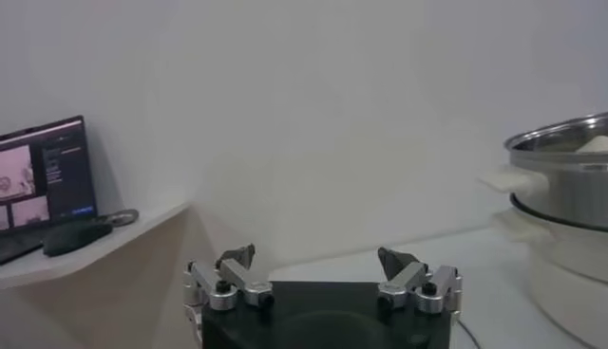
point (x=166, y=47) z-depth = 0.68 m.
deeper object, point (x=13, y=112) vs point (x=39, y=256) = Point (x=13, y=112).
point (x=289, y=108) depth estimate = 0.66 m.
